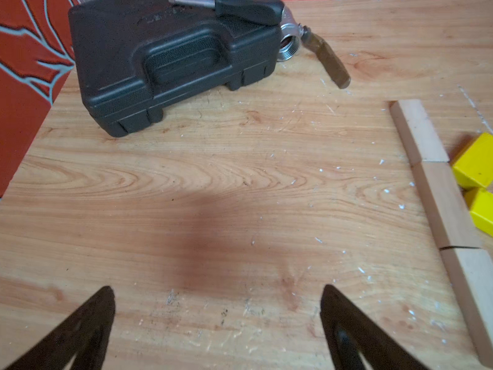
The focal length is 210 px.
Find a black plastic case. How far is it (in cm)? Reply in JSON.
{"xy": [170, 64], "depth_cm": 23.7}
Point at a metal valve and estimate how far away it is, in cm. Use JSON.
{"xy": [290, 44], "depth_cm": 27.9}
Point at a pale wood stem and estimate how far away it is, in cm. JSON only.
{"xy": [442, 205], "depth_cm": 18.7}
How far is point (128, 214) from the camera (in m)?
0.221
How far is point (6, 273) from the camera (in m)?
0.206
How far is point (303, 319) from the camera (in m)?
0.168
